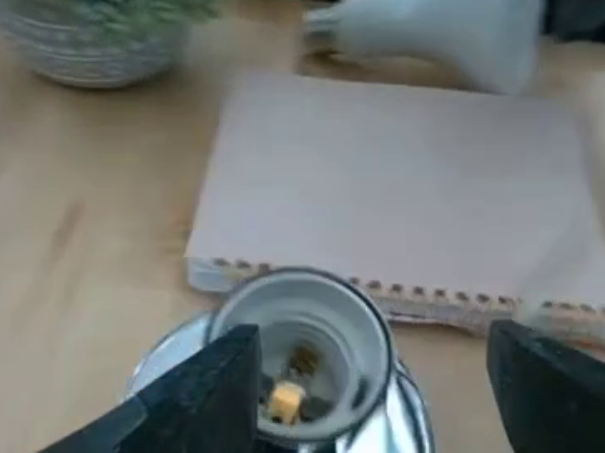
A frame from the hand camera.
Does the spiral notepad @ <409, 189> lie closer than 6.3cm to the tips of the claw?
No.
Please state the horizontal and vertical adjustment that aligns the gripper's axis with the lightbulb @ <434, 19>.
Right 4.6cm / up 7.7cm.
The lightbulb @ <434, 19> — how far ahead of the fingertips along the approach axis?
20.4cm.
